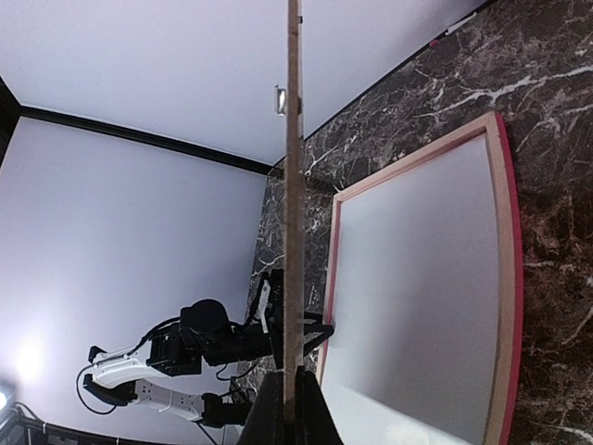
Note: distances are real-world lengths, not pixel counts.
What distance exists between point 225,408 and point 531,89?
902 millimetres

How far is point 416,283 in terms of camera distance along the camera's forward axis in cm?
35.3

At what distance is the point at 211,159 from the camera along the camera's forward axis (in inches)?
41.17

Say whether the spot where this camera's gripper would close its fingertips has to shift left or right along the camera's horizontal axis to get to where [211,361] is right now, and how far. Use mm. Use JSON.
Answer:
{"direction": "left", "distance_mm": 116}

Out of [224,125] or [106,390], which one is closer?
[106,390]

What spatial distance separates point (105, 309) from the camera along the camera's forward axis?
84.3 centimetres

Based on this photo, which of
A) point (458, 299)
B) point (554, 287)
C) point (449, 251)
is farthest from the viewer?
point (449, 251)

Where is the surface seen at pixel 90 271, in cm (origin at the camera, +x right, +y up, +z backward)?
(-61.1, -14.8, -84.2)

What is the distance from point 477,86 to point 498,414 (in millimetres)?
356

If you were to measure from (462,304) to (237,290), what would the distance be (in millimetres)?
818

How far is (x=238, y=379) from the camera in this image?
896 millimetres

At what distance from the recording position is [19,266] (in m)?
0.741

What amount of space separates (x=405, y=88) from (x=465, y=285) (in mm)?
325

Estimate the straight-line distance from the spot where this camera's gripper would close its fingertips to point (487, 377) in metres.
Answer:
0.246

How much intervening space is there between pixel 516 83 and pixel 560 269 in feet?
0.664

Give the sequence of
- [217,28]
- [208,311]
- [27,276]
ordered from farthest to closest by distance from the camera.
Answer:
[27,276] > [217,28] > [208,311]

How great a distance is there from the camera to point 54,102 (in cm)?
77.0

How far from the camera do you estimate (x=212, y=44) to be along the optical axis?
53.9cm

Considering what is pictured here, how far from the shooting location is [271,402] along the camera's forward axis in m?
0.073

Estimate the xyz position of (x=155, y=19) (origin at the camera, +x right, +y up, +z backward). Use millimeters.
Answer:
(-247, 377, -470)

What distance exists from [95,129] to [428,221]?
1015 millimetres

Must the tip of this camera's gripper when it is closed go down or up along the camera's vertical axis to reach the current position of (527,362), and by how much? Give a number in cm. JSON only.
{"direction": "down", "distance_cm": 6.9}

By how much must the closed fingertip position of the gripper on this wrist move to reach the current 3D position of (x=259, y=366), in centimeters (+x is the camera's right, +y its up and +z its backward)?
(-7.3, -31.6, -66.4)

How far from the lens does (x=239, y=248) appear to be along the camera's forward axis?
1039 mm

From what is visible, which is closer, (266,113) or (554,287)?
(554,287)

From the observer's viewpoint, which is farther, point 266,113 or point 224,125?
point 224,125

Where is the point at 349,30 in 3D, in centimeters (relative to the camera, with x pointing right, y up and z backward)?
(10.2, 31.8, -45.1)
